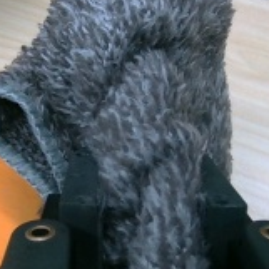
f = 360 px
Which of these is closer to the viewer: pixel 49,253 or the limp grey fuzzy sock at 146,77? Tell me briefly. pixel 49,253
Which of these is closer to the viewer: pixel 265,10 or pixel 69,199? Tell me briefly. pixel 69,199
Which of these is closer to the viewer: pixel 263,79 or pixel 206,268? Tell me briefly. pixel 206,268
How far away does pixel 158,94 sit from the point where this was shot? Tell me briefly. That's 83 millimeters.
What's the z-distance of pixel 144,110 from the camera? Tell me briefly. That's 81 millimeters.
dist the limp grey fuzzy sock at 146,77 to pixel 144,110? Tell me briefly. Around 9 millimeters.
